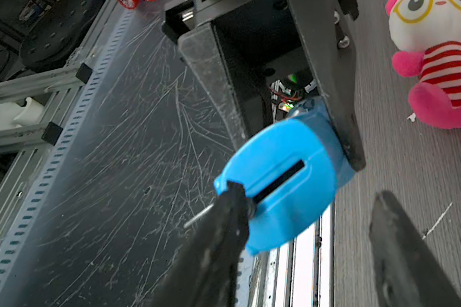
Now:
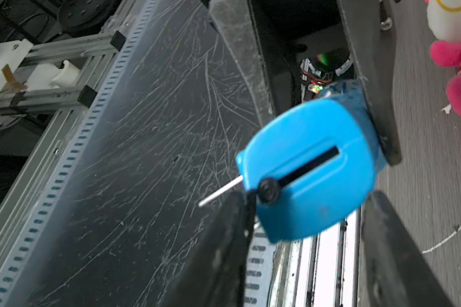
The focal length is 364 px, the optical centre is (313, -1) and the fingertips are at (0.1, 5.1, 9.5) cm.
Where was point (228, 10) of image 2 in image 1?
[197, 46]
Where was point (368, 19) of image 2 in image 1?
[325, 41]
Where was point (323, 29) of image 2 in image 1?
[288, 52]
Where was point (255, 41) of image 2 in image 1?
[225, 72]
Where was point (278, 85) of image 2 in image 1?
[249, 110]
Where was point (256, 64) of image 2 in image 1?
[226, 94]
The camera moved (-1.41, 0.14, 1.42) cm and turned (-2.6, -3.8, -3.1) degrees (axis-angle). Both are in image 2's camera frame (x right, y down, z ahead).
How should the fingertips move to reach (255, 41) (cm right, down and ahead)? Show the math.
Match in image 1: (225, 72)
Lens distortion: small
Without the rotation = (225, 72) rotated by (2.6, 3.8, 3.1) degrees = (247, 50)
Parallax in y = 50 − 41 = 9 px, too small to triangulate
Depth ≈ 15.8 cm
Right of the camera = (x − centre x) × depth / focal length = (255 − 313) × 15.8 / 364 = -2.5 cm
Down from the camera = (y − centre y) × depth / focal length = (41 − (-1)) × 15.8 / 364 = 1.8 cm
From the fingertips = (right, down, depth) − fingertips = (-2.5, 1.8, 15.8) − (0.1, 5.1, 9.5) = (-2.6, -3.3, 6.3) cm
Is that point where the fingertips would close? no
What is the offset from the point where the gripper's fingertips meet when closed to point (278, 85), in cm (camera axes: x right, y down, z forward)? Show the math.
Match in image 1: (249, 110)
Lens distortion: small
Without the rotation = (249, 110) rotated by (2.6, 3.8, 3.1) degrees = (269, 88)
Parallax in x = 269 − 278 = -9 px, too small to triangulate
Depth ≈ 16.8 cm
Right of the camera ≈ -1.6 cm
Down from the camera ≈ 3.7 cm
From the fingertips = (right, down, depth) − fingertips = (-1.6, 3.7, 16.8) − (0.1, 5.1, 9.5) = (-1.7, -1.4, 7.3) cm
Is that point where the fingertips would close? no
